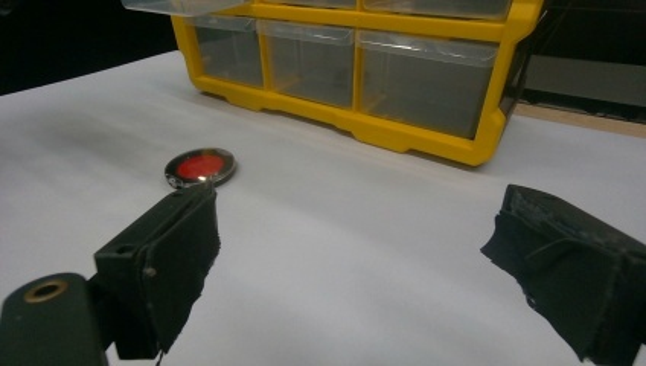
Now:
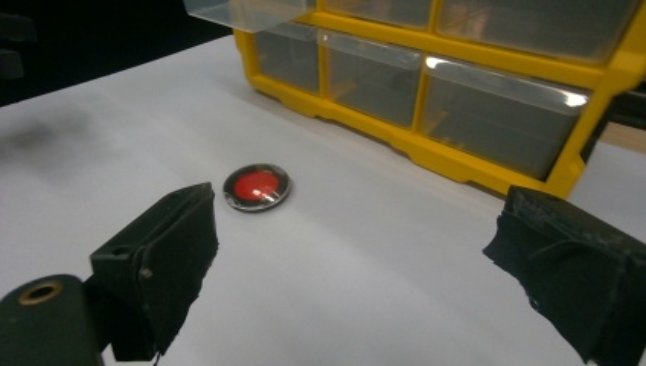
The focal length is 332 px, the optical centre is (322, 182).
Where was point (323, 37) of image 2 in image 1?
[262, 26]
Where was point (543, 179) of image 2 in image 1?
[472, 137]
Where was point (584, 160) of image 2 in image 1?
[503, 112]
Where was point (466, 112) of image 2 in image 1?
[399, 82]
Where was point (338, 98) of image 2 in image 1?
[282, 88]
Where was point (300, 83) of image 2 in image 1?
[245, 78]
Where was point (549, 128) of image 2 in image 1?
[471, 86]
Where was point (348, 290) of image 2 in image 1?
[296, 247]
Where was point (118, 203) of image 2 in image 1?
[46, 194]
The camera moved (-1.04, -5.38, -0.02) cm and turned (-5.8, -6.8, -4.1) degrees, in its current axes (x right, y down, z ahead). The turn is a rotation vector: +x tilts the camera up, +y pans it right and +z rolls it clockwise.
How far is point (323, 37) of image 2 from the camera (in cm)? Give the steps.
Match in image 1: (262, 26)
Lens distortion: small
Without the rotation = (262, 26) rotated by (5.8, 6.8, 4.1) degrees = (313, -18)
Disparity in y = -18 − 37 = -55 px
Pixels from centre = -18 − 182 = -200 px
Depth = (focal length × move down − pixels from centre × move ahead) ÷ disparity = (332 × (-5.38) − (-200) × (-0.02)) ÷ (-55) = (-1786.16 − 4) ÷ (-55) = -1790.16 ÷ (-55) = 32.5 cm
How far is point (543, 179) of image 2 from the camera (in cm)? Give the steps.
Match in image 1: (472, 137)
Lens distortion: small
Without the rotation = (472, 137) rotated by (5.8, 6.8, 4.1) degrees = (530, 111)
Disparity in y = 111 − 179 = -68 px
Pixels from centre = 111 − 182 = -71 px
Depth = (focal length × move down − pixels from centre × move ahead) ÷ disparity = (332 × (-5.38) − (-71) × (-0.02)) ÷ (-68) = (-1786.16 − 1.42) ÷ (-68) = -1787.58 ÷ (-68) = 26.3 cm
